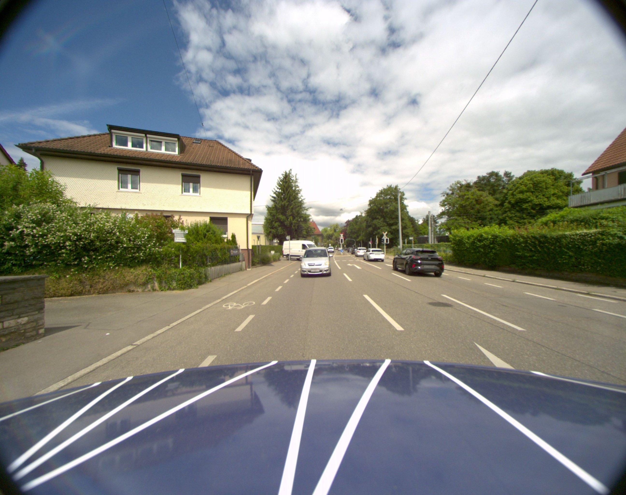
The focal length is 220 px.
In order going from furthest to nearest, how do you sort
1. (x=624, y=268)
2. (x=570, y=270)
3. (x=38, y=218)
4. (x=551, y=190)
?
(x=551, y=190), (x=570, y=270), (x=624, y=268), (x=38, y=218)

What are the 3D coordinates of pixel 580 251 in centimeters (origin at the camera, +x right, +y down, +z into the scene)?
(1089, 5, 900)

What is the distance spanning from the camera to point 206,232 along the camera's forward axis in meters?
12.7

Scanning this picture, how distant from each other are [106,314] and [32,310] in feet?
6.71

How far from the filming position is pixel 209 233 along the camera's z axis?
42.0 ft

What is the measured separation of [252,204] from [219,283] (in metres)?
7.40

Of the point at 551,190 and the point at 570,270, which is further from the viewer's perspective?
the point at 551,190

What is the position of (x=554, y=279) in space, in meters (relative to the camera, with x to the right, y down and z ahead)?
(11.01, 1.36, 10.06)

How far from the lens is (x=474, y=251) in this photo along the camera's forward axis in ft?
48.5

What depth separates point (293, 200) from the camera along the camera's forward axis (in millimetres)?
42210

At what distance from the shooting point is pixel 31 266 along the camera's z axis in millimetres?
6478

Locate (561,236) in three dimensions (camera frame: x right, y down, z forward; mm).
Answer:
(10702, -592, 9521)

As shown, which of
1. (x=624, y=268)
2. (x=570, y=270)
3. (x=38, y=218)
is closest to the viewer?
(x=38, y=218)

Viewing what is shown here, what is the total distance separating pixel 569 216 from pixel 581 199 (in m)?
2.79

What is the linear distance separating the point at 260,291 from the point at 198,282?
267 cm

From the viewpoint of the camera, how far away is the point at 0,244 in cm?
617

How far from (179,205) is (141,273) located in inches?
322

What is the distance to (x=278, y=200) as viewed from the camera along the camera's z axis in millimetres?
40994

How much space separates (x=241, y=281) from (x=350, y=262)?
12883mm

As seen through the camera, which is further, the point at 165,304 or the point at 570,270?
the point at 570,270

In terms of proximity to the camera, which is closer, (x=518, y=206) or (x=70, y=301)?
(x=70, y=301)

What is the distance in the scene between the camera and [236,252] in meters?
13.7

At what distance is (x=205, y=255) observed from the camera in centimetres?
1001
